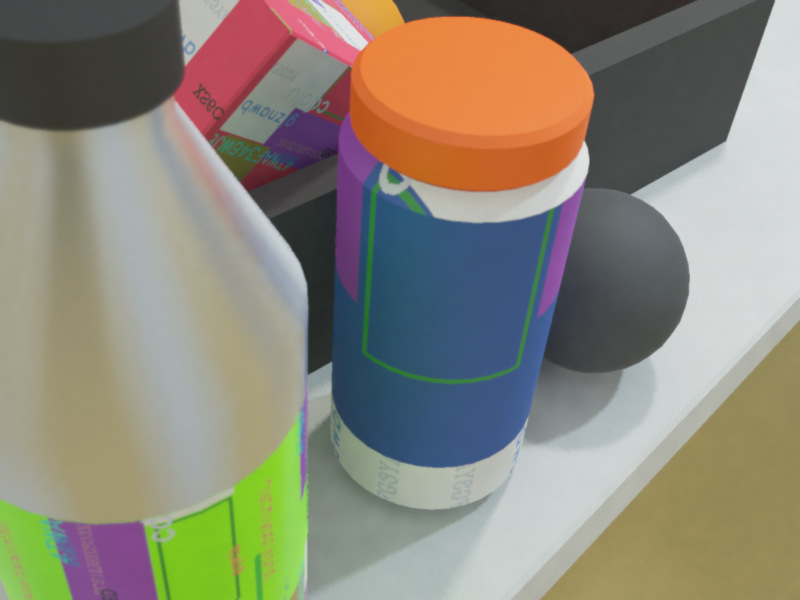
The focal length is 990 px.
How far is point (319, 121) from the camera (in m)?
0.294
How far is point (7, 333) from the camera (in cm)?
14.5
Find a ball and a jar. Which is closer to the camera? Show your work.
Ball: pixel (617, 285), depth ≈ 30.6 cm
Jar: pixel (450, 251), depth ≈ 22.7 cm
Compare the depths: 22.7 < 30.6
Answer: jar
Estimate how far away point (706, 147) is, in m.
0.453
